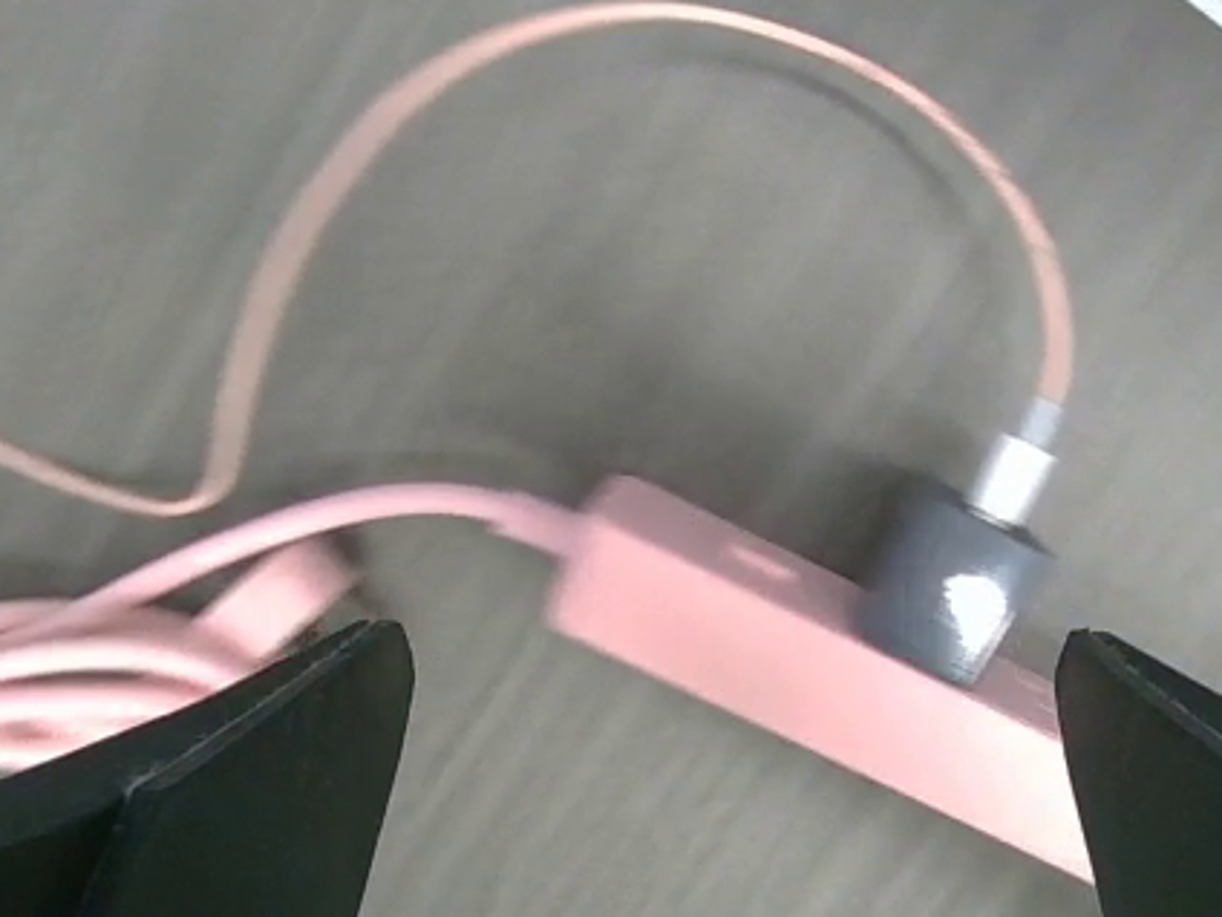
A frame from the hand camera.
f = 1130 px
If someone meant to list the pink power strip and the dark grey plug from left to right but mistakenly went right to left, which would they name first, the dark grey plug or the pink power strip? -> the dark grey plug
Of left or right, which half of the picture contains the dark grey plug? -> right
